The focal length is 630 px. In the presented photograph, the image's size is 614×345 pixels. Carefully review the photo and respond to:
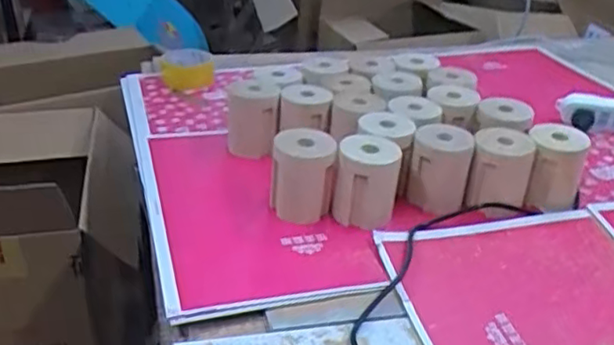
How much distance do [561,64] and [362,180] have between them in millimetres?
770

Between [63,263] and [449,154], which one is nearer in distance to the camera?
[449,154]

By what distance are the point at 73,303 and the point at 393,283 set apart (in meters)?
0.63

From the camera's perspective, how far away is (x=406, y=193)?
0.85 metres

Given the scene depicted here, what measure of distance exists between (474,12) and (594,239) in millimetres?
1333

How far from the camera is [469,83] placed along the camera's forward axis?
3.238 ft

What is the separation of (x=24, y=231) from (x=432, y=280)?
0.65 metres

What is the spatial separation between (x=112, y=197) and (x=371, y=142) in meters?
0.73

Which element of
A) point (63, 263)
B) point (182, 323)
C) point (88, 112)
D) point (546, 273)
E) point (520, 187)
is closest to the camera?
point (182, 323)

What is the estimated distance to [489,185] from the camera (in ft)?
2.70

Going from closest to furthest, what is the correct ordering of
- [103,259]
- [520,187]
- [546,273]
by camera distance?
1. [546,273]
2. [520,187]
3. [103,259]

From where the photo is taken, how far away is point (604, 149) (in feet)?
3.34

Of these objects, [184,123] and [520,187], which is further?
[184,123]

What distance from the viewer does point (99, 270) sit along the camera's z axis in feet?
3.93

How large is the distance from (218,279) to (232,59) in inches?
19.79

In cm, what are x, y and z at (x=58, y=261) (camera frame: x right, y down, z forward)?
(-40.9, 14.6, 103.9)

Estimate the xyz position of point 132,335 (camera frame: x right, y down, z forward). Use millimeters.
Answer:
(-407, 381, 1474)

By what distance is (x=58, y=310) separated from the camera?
108.6cm

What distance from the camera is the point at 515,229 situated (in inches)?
32.41

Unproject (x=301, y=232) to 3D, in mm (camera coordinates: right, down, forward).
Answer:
(-7, 79, 831)

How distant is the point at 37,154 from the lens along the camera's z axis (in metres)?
1.36

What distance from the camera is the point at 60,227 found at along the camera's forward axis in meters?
1.00

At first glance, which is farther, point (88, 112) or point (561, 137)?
point (88, 112)
